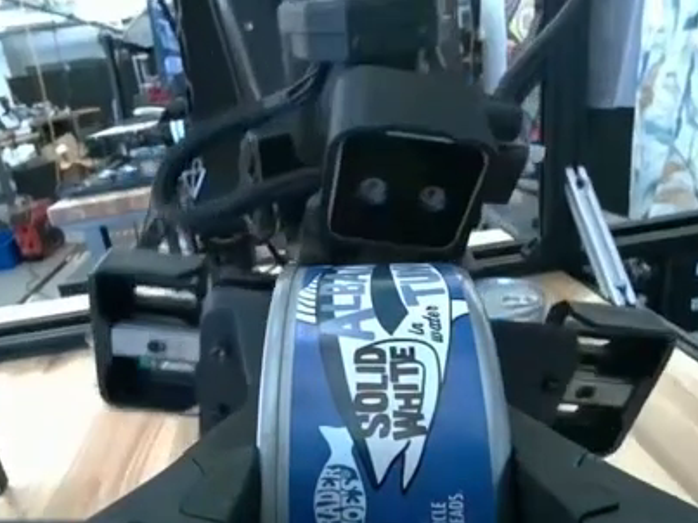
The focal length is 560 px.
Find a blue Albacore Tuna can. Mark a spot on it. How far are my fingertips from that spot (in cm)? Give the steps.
Where the fingertips would meet: at (372, 411), depth ~ 11.0 cm
Blue Albacore Tuna can: at (383, 421), depth ~ 7.7 cm
Ahead = object depth - fingertip depth = 7.7 - 11.0 = -3.3 cm
Right of the fingertips ~ -0.1 cm
Down from the fingertips ~ -0.4 cm
Distance = sqrt(ahead**2 + right**2 + down**2) = sqrt((-3.3)**2 + (-0.1)**2 + (-0.4)**2) = 3.3 cm
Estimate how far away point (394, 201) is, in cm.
15.4
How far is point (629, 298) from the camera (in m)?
0.526
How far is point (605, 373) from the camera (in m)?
0.180
